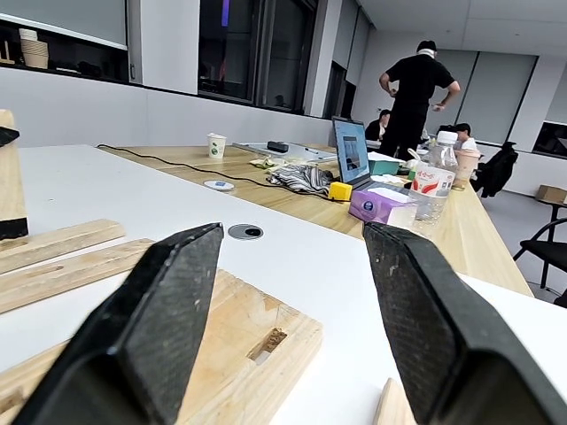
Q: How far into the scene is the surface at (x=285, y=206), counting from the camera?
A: 67.6 centimeters, roughly.
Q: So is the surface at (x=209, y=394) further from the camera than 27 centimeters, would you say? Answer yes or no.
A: no
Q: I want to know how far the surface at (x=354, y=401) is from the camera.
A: Around 20.9 centimeters.
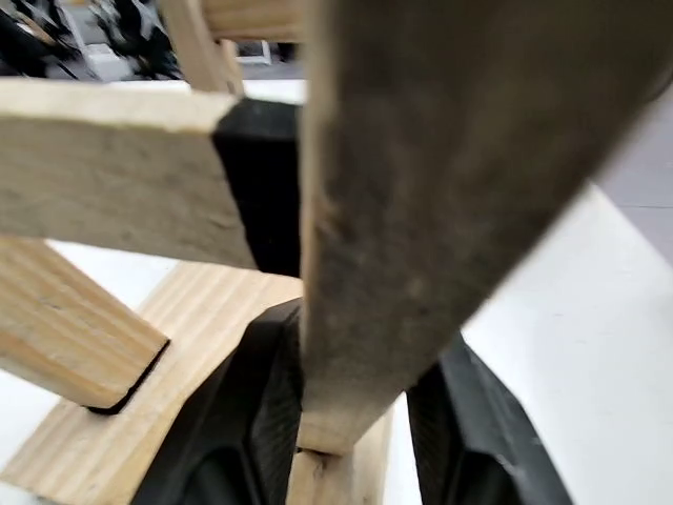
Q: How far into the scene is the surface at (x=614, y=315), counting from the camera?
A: 19.8 centimeters, roughly.
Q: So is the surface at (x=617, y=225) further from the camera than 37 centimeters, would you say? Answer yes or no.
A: no
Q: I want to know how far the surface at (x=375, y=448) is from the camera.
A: Around 13.7 centimeters.
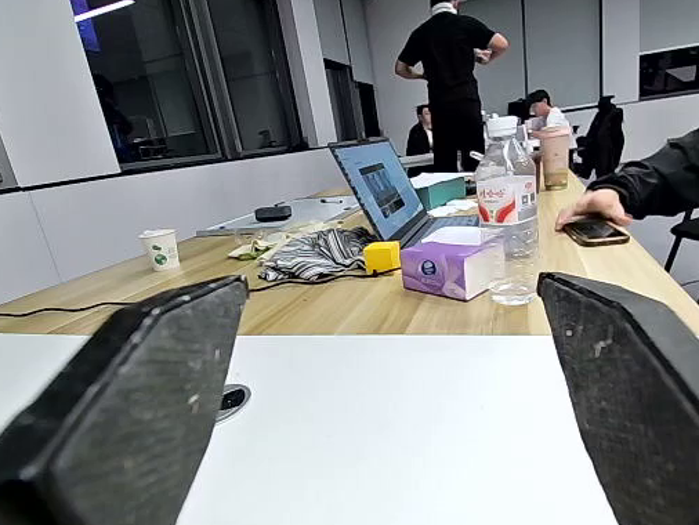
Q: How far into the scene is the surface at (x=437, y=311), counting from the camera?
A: 54.7 centimeters, roughly.
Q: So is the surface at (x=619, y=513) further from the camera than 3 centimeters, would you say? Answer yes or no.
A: yes
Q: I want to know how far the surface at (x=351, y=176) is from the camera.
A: Around 79.0 centimeters.
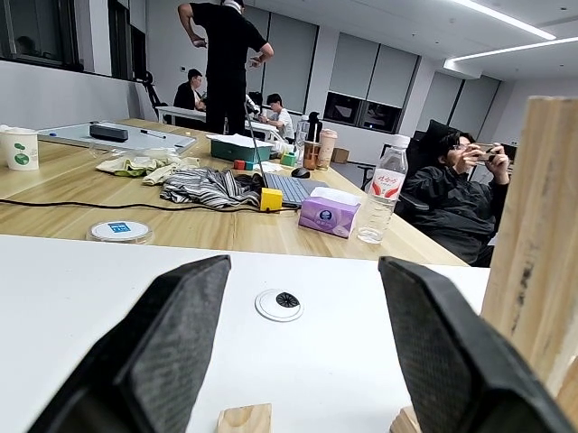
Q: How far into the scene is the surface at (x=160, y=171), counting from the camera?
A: 67.0 centimeters, roughly.
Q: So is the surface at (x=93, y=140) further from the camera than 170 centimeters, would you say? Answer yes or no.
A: no
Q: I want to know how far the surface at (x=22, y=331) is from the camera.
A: Around 23.1 centimeters.
